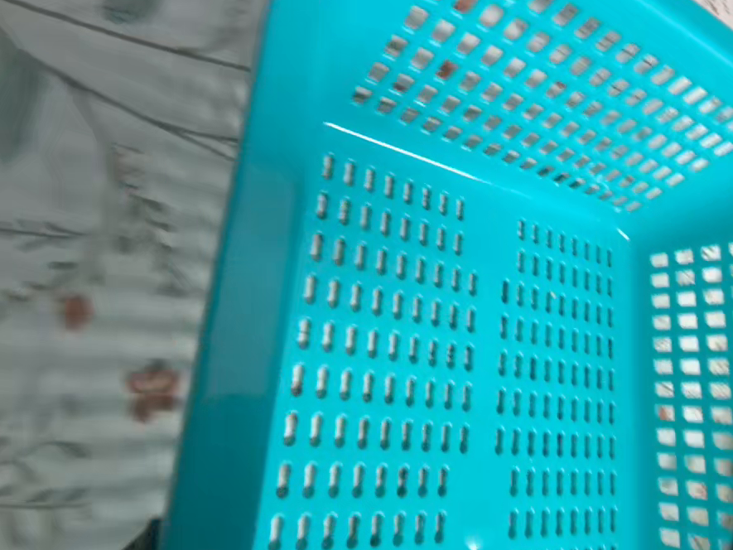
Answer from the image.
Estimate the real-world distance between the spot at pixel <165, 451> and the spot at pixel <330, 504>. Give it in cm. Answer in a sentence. The spot at pixel <165, 451> and the spot at pixel <330, 504> are 5.3cm apart.
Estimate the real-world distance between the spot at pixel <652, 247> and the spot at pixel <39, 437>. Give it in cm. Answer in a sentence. The spot at pixel <652, 247> and the spot at pixel <39, 437> are 25.2cm apart.
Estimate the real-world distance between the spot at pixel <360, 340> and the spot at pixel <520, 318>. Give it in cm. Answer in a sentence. The spot at pixel <360, 340> and the spot at pixel <520, 318> are 7.4cm apart.
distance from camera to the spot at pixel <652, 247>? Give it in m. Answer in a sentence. The spot at pixel <652, 247> has a depth from the camera of 0.260m.
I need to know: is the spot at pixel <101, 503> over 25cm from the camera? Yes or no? no
